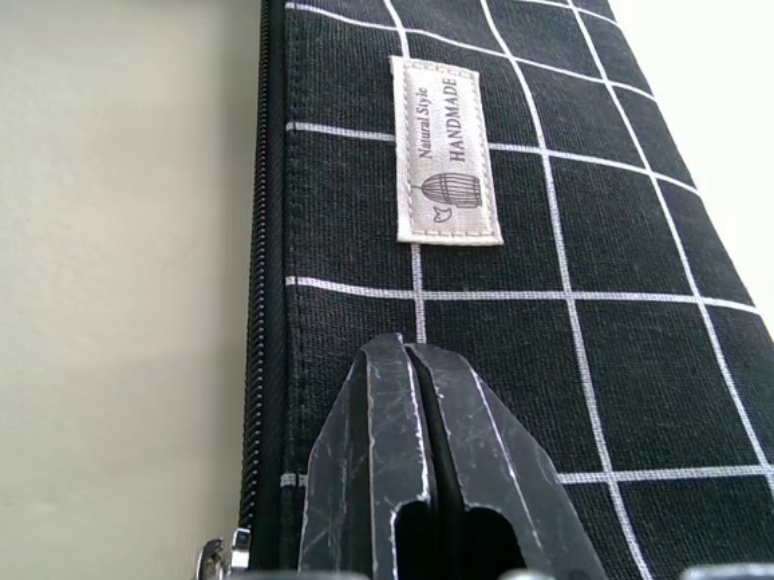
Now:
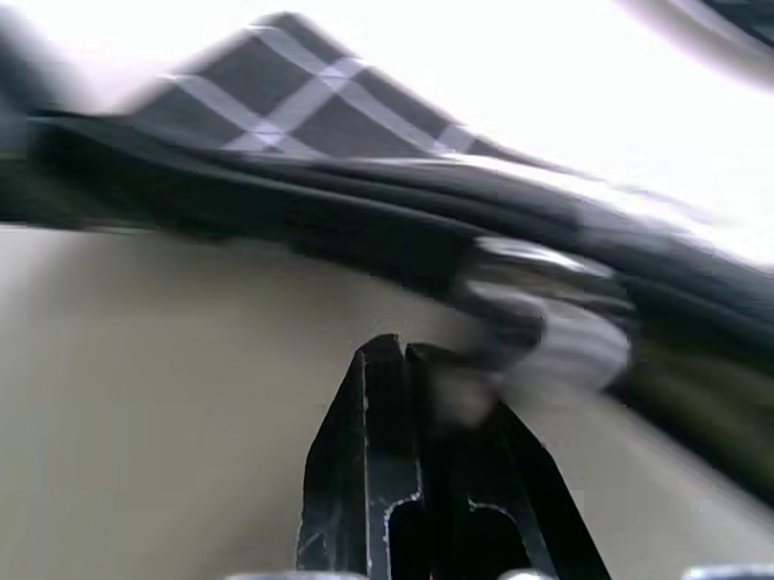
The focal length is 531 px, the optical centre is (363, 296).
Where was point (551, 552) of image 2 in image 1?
on the gripper
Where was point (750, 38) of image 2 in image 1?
out of view
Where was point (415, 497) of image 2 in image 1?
on the gripper
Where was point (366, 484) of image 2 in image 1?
on the gripper
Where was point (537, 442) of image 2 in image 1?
on the gripper
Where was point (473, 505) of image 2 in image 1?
on the gripper
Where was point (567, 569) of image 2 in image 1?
on the gripper
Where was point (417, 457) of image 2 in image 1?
on the gripper
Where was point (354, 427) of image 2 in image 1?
on the gripper
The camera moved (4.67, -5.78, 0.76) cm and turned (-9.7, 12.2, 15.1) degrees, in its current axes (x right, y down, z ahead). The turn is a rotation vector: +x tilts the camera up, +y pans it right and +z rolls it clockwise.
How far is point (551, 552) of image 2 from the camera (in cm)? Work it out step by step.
Match in image 1: it moves with the camera, so can't triangulate
Estimated depth ≈ 5.8 cm
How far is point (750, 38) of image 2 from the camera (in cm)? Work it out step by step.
Match in image 1: out of view, so can't triangulate
Estimated depth ≈ 25.4 cm
